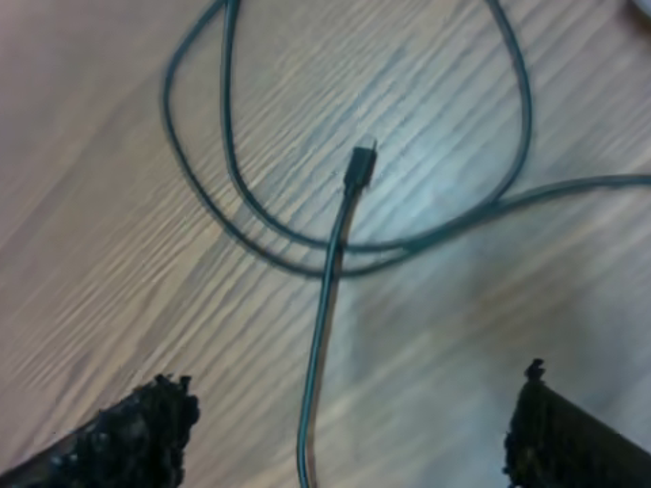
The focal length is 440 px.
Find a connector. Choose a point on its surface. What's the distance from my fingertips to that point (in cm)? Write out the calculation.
Where the fingertips would meet: pixel (354, 403), depth: about 9.5 cm
Connector: pixel (361, 168), depth: about 22.6 cm
Forward = object depth - fingertip depth = 22.6 - 9.5 = 13.1 cm
Right of the fingertips: about 0.3 cm
Down from the fingertips: about -7.3 cm
Distance = sqrt(forward^2 + right^2 + down^2) = sqrt(13.1^2 + 0.3^2 + (-7.3)^2) = 15.0 cm
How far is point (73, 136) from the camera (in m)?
0.274
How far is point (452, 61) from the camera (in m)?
0.221
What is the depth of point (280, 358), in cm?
24.4
